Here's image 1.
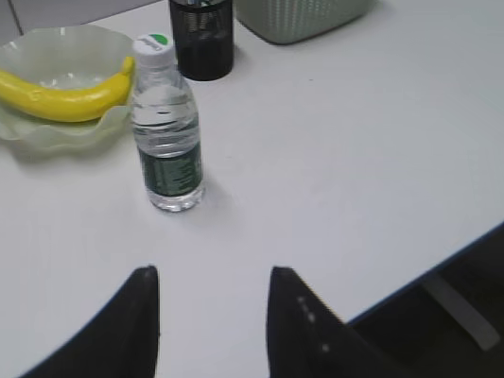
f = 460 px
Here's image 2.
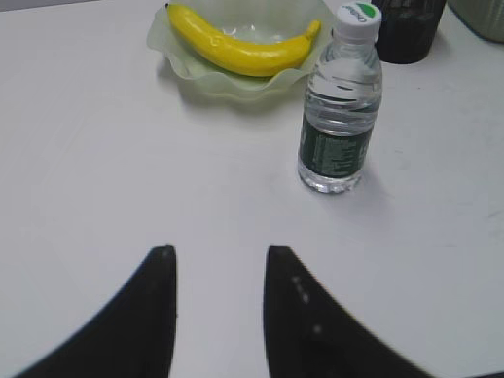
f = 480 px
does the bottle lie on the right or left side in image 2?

right

